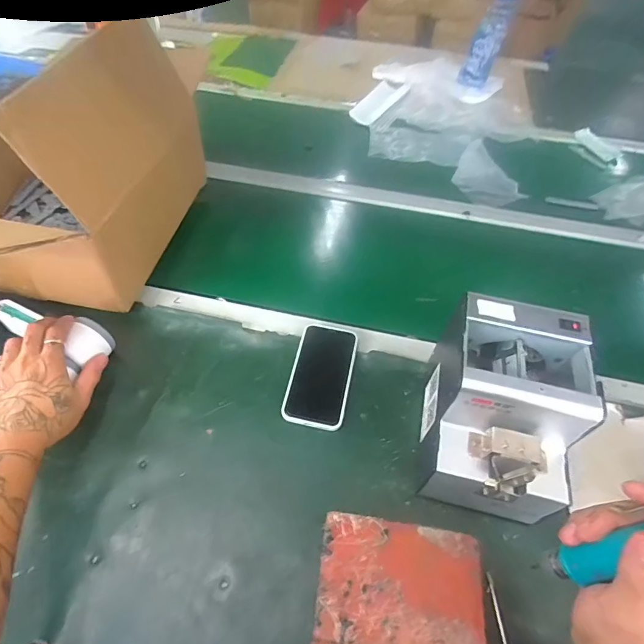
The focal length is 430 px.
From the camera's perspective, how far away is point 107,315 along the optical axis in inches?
23.04

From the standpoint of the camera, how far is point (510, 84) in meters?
1.21

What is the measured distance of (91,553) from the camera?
39.9cm

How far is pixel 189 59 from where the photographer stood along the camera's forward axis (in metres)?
0.68

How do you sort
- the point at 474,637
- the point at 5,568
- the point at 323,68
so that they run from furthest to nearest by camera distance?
the point at 323,68, the point at 474,637, the point at 5,568

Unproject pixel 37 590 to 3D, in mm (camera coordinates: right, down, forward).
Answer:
(-272, 256, 374)

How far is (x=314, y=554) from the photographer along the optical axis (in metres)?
0.41

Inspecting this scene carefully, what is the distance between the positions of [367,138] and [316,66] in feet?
1.12

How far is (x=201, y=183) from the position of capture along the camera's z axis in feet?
2.54

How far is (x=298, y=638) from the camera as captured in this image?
366mm

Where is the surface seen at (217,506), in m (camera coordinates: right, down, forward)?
(-0.112, 0.198, 0.437)

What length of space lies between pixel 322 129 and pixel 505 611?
90.6 cm

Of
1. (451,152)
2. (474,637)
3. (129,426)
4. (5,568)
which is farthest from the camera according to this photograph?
(451,152)

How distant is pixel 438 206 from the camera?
0.84 m

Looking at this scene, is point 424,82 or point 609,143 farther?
point 424,82

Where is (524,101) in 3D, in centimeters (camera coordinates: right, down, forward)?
(51.7, -56.2, 118.5)

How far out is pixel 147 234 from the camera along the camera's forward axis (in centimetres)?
60.5

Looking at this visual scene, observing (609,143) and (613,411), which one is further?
(609,143)

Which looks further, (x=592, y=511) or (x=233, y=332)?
(x=233, y=332)

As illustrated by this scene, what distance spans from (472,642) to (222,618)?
222mm

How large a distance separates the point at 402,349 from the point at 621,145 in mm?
781

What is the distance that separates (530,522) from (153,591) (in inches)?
15.00

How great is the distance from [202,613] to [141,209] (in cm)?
49.5
